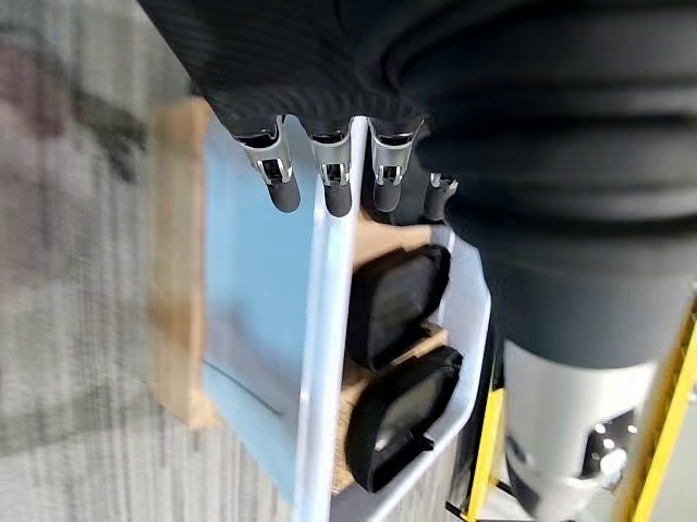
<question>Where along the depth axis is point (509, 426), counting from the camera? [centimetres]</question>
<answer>7.3 centimetres.</answer>
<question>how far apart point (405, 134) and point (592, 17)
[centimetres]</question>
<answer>9.6 centimetres.</answer>
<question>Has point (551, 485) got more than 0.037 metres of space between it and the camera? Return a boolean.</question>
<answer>True</answer>
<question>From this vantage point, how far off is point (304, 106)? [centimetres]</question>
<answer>8.8 centimetres.</answer>
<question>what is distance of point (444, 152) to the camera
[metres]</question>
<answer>0.062 metres.</answer>
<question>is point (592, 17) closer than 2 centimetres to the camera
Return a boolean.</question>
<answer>False</answer>
